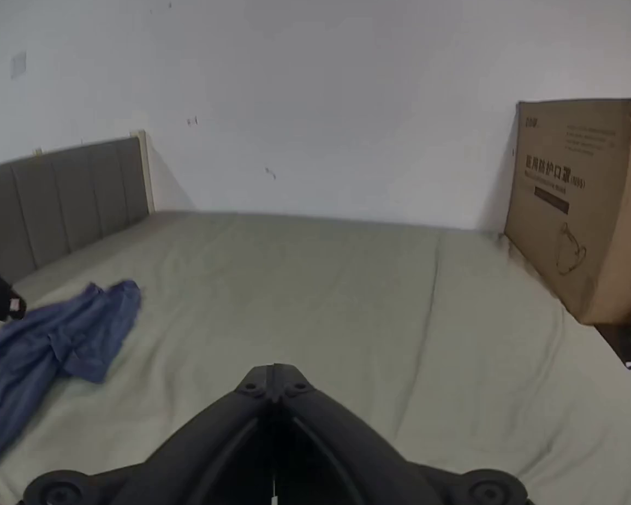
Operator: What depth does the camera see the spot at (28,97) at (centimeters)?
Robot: About 116.9 cm
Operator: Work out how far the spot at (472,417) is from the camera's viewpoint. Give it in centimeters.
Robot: About 36.2 cm
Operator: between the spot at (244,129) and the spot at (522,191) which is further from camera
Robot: The spot at (244,129)
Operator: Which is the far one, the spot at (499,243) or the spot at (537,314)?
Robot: The spot at (499,243)
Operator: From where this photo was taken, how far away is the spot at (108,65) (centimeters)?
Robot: About 106.0 cm
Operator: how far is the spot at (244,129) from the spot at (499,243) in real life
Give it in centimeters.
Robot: About 102.5 cm
